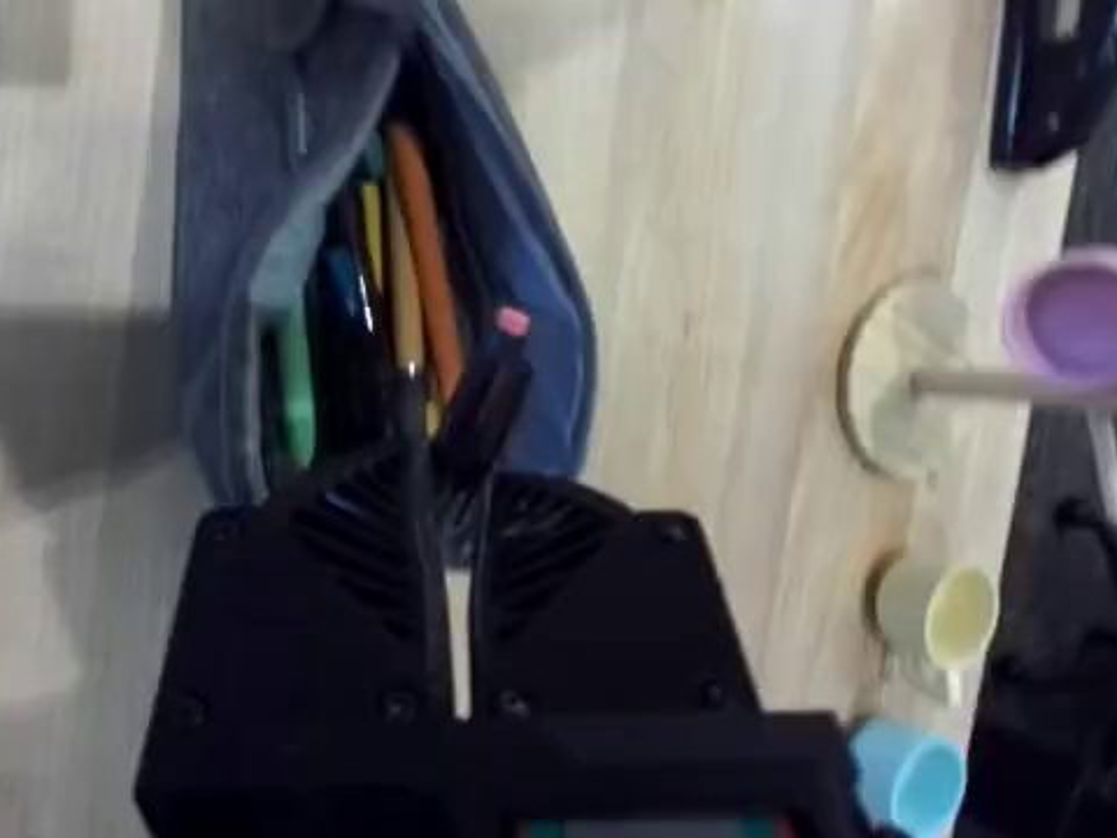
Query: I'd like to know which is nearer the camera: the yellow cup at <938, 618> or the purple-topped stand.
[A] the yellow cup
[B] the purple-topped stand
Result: [B]
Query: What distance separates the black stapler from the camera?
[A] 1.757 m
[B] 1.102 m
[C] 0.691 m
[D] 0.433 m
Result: [D]
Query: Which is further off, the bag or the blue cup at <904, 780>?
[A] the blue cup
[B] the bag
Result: [A]
